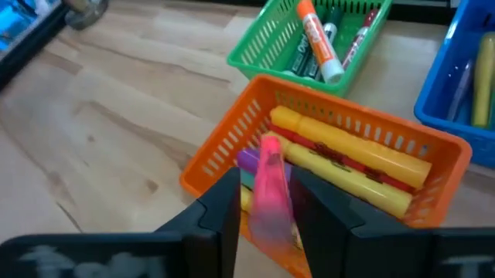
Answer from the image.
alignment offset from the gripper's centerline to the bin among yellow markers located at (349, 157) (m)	0.065 right, 0.023 down
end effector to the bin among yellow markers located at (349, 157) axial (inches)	2.8
